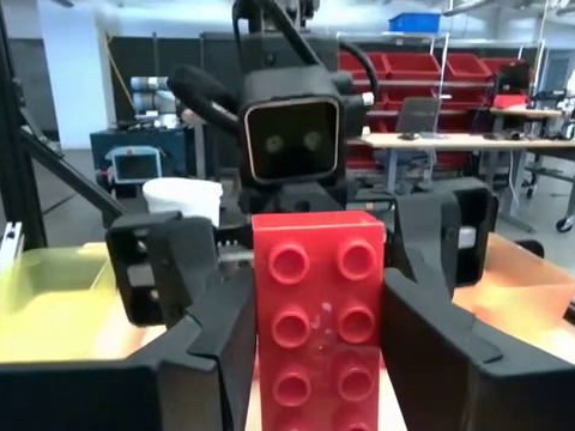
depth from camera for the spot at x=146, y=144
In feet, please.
8.7 ft
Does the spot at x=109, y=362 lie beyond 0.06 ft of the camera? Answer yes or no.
yes
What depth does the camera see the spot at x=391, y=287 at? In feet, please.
0.3 ft
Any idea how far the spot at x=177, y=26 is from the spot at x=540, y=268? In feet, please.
15.2 ft
